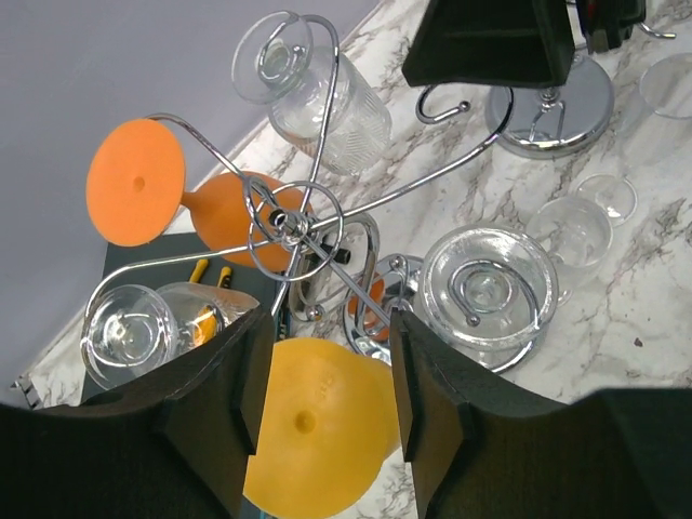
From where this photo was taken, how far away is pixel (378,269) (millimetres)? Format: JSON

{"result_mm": 546}

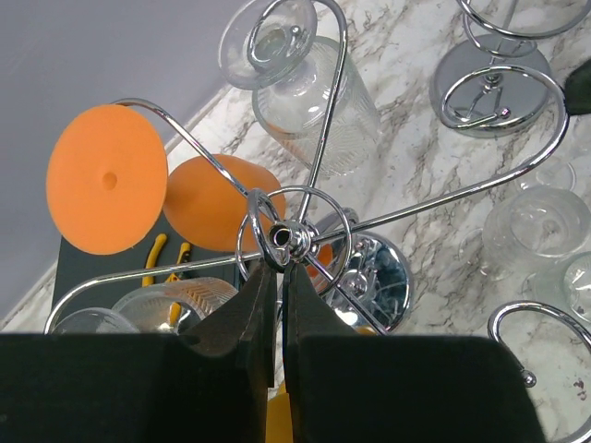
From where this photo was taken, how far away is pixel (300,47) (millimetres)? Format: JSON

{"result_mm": 176}

